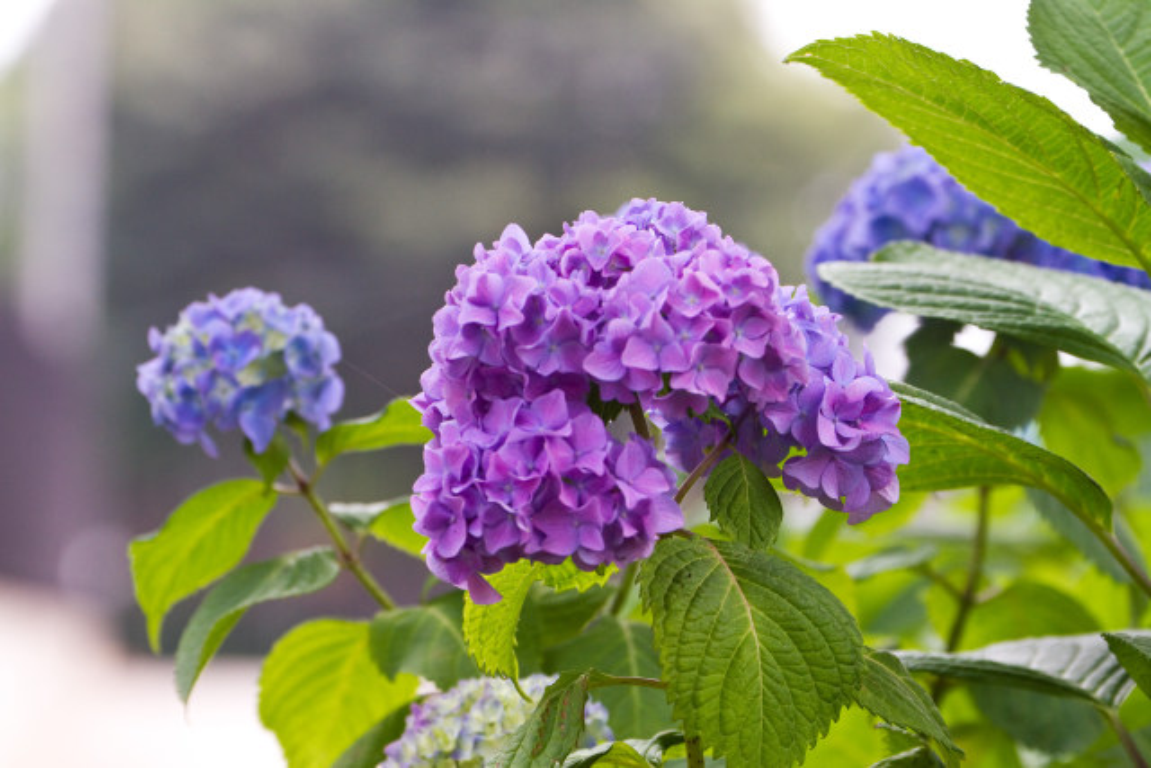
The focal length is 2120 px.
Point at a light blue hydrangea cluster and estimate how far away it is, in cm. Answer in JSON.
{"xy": [241, 369], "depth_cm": 92.7}
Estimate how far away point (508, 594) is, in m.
0.703
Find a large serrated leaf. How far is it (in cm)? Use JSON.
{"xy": [1036, 668], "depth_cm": 82.5}
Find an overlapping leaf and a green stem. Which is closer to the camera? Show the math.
Overlapping leaf: pixel (988, 457), depth: about 79.9 cm
Green stem: pixel (970, 583), depth: about 102.0 cm
Comparison: 79.9 < 102.0
Closer: overlapping leaf
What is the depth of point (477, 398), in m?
0.663
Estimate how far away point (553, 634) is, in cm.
86.9
